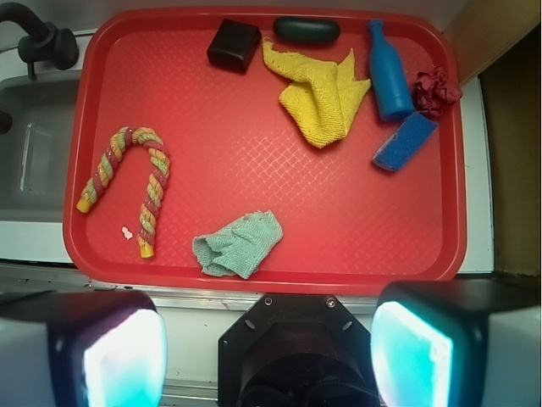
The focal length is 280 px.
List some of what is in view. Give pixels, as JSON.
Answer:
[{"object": "rope toy", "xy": [157, 180]}]

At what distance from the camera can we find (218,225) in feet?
0.951

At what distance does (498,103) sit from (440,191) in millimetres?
123

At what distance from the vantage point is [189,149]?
297 mm

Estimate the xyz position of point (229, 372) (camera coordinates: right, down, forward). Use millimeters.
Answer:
(-27, 159, 263)

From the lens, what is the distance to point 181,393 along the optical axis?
27.9cm

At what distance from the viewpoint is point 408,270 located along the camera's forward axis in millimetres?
280

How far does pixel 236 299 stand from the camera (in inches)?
10.92

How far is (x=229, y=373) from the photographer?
263mm

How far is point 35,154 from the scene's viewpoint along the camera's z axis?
1.011 feet

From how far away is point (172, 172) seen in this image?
296 millimetres

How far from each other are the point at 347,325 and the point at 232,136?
222 millimetres

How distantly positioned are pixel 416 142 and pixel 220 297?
24.9 centimetres

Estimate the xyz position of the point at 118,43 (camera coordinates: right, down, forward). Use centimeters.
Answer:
(-16.2, -19.1, 31.1)

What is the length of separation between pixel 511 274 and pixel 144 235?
385 millimetres
